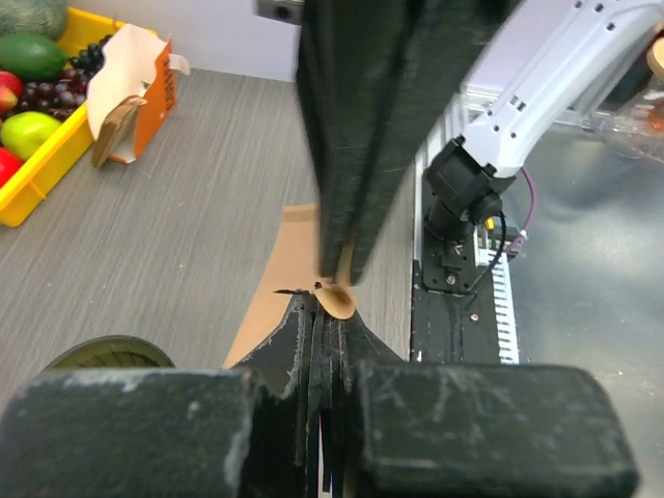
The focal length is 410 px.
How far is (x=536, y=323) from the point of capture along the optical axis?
504 millimetres

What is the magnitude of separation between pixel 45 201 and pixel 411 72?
23.50 inches

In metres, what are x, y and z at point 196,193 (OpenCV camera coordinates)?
(-0.189, -0.080, 0.563)

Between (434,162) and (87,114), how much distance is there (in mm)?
459

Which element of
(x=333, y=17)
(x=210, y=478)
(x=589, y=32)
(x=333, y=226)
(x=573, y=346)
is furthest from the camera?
(x=573, y=346)

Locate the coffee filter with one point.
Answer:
(282,272)

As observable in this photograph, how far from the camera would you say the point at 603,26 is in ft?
1.083

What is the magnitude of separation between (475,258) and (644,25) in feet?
0.957

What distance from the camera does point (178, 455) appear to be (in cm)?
2.9

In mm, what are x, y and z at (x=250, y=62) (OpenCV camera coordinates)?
(-139, -318, 684)

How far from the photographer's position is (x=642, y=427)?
1.475 feet

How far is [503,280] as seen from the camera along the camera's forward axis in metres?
0.531

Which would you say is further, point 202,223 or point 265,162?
point 265,162

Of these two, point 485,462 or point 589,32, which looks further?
point 589,32

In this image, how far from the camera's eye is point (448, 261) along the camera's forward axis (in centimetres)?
52.8

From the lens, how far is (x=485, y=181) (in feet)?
1.382

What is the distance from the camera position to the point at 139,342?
0.284 meters

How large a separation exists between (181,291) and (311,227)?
365 mm
